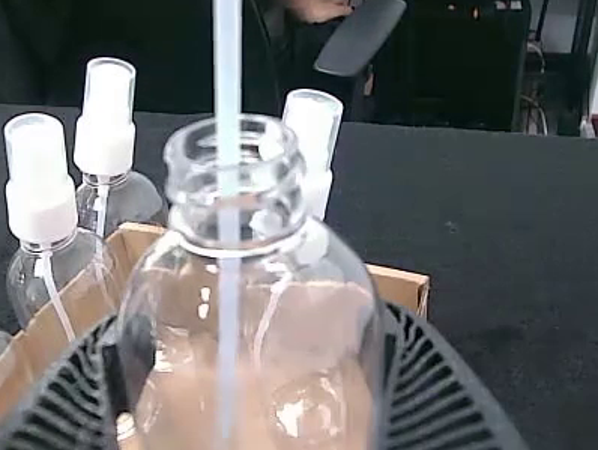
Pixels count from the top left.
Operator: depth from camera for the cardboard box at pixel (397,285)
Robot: About 11.2in.
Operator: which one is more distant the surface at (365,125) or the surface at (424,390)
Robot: The surface at (365,125).
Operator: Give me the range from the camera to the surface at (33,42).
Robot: About 26.8in.
